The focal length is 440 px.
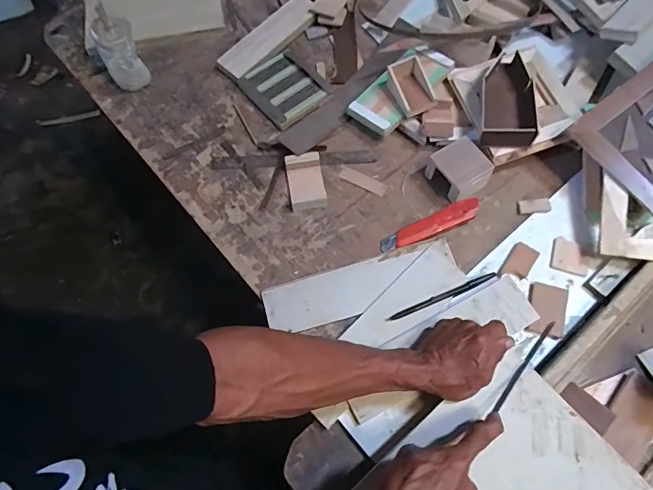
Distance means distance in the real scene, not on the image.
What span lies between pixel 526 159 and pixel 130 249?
1252mm

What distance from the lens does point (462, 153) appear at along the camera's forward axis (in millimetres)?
611

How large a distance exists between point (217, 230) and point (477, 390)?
398mm

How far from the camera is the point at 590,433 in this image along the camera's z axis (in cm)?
45.8

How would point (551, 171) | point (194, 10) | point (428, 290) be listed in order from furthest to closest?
point (194, 10) > point (551, 171) > point (428, 290)

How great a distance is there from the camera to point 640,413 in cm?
47.1

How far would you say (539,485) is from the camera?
444mm

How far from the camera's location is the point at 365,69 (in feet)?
2.336

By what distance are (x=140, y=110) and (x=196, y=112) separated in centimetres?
9.2

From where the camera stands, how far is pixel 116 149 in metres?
1.574

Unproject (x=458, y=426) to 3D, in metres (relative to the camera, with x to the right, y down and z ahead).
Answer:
(0.142, 0.194, 0.461)

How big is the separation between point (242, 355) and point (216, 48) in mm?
603

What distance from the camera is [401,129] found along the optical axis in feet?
2.172

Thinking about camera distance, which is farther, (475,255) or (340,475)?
(475,255)

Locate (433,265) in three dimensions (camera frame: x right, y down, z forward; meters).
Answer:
(0.143, 0.028, 0.573)

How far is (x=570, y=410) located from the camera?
46.8 cm

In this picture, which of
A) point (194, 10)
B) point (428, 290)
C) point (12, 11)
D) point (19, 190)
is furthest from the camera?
point (12, 11)

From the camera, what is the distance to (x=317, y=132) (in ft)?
2.230

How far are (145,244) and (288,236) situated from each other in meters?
1.006

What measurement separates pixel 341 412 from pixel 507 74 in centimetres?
54.4

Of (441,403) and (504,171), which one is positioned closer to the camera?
(441,403)

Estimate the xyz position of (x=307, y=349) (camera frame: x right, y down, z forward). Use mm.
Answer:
(-17, 93, 387)

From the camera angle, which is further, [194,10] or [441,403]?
[194,10]
